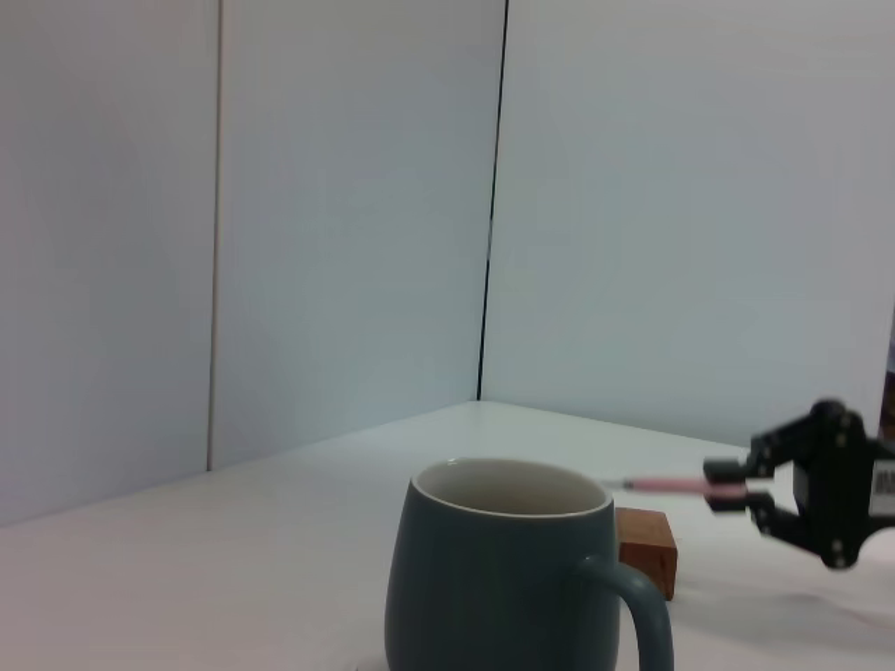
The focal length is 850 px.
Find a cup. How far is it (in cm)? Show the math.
Pixel: (508, 580)
Opposite edges: (392, 564), (623, 564)
Size in pixels = 623 - 392 = 231 px
Real size: about 8.6 cm
Distance from the camera = focal length * real size / size in pixels = 850 * 8.6 / 231 = 31.6 cm
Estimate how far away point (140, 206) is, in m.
0.531
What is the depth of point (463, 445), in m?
0.745
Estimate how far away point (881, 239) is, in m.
0.768
